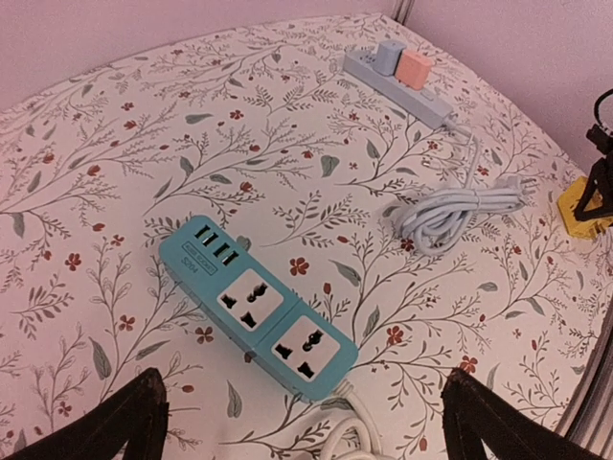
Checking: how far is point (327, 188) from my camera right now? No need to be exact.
12in
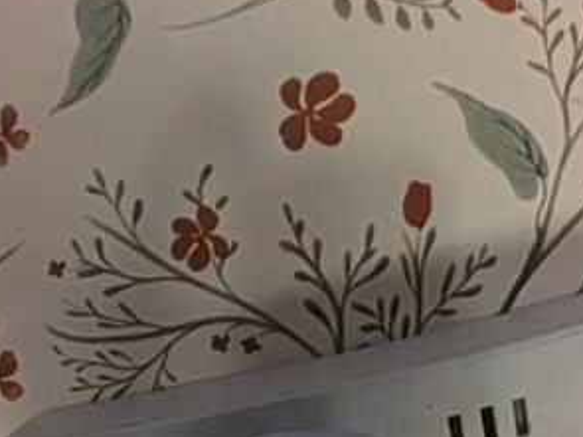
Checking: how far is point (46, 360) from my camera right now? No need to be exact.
6in
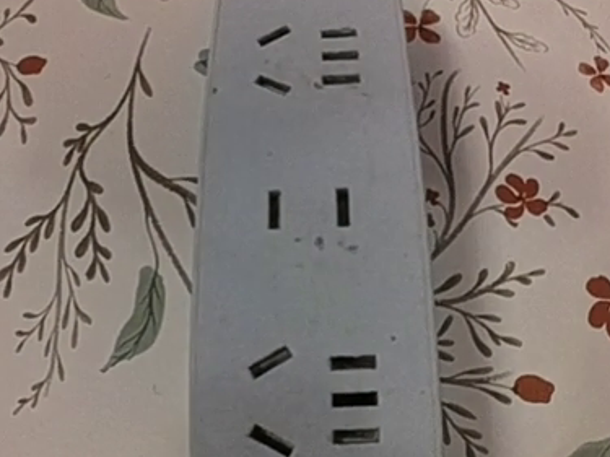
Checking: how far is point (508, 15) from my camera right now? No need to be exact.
6in
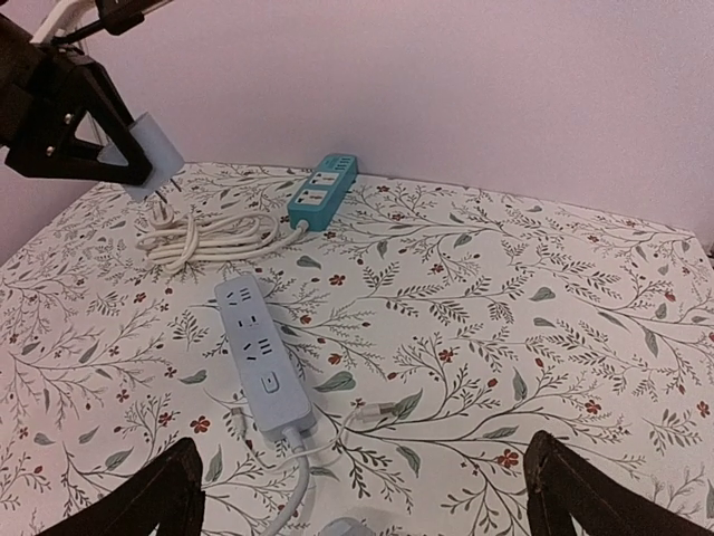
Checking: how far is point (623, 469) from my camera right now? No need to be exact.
8in
